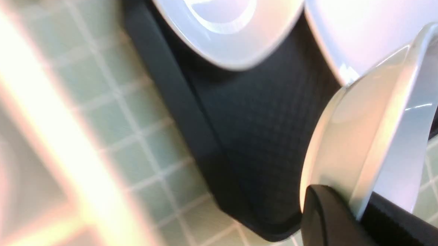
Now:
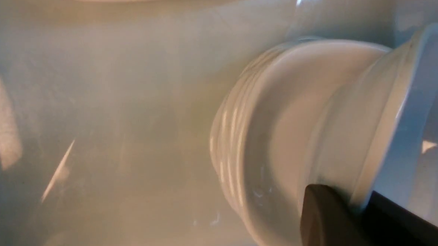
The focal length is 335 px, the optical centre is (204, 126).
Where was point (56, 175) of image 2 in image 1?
out of view
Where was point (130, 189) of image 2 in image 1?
out of view
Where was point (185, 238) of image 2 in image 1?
out of view
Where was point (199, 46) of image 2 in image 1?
out of view
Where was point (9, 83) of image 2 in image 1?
out of view
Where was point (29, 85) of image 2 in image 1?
out of view
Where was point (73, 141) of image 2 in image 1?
out of view
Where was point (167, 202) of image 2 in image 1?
out of view
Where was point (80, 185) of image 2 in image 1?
out of view
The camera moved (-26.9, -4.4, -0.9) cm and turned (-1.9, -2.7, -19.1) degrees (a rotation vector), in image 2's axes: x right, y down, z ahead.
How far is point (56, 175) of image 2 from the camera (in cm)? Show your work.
In image 1: out of view, so can't triangulate
Depth ≈ 22.5 cm
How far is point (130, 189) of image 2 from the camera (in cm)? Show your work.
In image 1: out of view, so can't triangulate
Depth ≈ 23.7 cm
